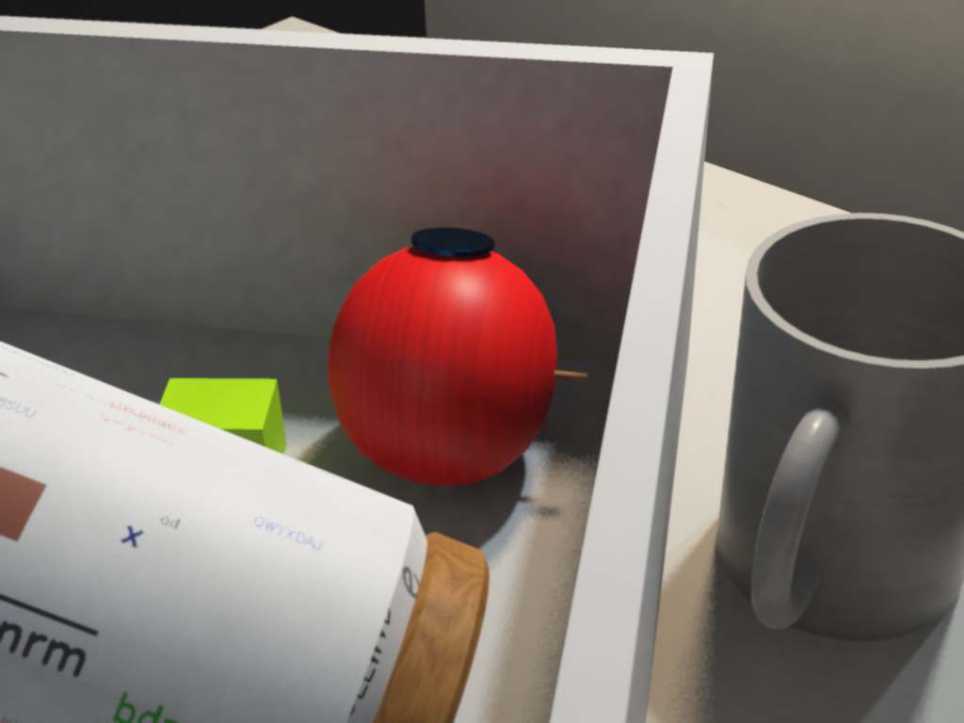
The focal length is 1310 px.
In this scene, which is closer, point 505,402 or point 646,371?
point 646,371

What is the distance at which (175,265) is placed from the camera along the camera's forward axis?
1.606 feet

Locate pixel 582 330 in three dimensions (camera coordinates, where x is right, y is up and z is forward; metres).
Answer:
(0.036, 0.011, 0.471)

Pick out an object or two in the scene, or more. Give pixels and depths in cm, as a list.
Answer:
- mug [875, 420]: 32.6 cm

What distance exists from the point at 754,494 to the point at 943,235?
0.090m

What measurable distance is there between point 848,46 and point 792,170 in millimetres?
82

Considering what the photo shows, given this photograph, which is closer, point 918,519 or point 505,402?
point 918,519

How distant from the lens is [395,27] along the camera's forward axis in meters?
2.607

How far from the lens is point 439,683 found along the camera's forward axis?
25.3 cm

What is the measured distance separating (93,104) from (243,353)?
104 mm

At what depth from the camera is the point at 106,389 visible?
0.909 ft

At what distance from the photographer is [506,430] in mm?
391

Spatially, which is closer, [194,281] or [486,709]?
[486,709]

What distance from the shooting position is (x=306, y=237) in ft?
1.544

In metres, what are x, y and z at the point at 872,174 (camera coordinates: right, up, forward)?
(0.207, 0.099, 0.693)

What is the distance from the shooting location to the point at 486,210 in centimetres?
44.9

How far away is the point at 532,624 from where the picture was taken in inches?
14.88

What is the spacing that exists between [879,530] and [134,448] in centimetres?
19.8
